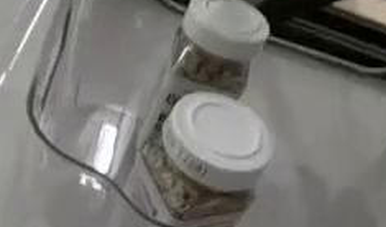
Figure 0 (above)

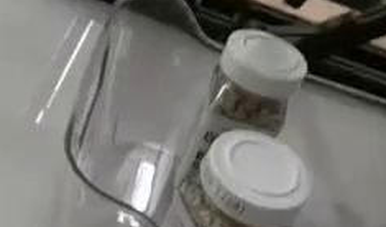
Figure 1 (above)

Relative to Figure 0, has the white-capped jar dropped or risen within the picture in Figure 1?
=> dropped
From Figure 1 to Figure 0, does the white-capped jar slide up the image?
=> yes
